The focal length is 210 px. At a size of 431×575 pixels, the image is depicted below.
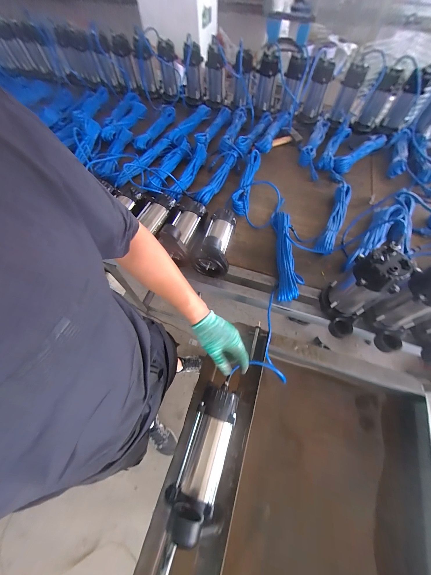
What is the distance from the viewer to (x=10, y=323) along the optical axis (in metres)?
0.165

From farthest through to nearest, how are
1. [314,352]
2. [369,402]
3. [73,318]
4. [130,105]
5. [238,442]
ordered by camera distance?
1. [130,105]
2. [369,402]
3. [314,352]
4. [238,442]
5. [73,318]

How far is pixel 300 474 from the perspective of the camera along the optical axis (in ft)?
2.090

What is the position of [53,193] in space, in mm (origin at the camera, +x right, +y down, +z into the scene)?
(-173, -100, 221)

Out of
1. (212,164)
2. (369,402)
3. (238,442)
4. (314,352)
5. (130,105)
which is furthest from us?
(130,105)

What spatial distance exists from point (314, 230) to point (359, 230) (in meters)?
0.152

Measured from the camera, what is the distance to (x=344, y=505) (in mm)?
575

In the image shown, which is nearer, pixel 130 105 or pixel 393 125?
pixel 393 125

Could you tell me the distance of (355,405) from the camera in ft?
2.267

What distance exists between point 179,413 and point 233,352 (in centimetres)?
100.2

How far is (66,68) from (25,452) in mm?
1749

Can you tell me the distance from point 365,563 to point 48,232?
924mm

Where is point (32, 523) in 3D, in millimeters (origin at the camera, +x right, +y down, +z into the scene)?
(-799, 1028, 904)

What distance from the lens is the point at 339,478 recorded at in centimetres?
61.6

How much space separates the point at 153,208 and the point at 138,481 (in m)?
1.337

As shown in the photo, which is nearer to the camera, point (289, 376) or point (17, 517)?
point (289, 376)

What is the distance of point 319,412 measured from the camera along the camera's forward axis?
0.717 m

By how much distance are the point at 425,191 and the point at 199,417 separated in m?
1.214

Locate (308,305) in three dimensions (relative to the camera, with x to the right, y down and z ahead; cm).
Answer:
(29.3, 5.6, 65.1)

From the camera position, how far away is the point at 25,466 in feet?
0.667

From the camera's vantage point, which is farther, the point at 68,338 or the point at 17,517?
the point at 17,517

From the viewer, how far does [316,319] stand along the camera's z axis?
647mm

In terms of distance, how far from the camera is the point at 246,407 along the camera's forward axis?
0.525 meters
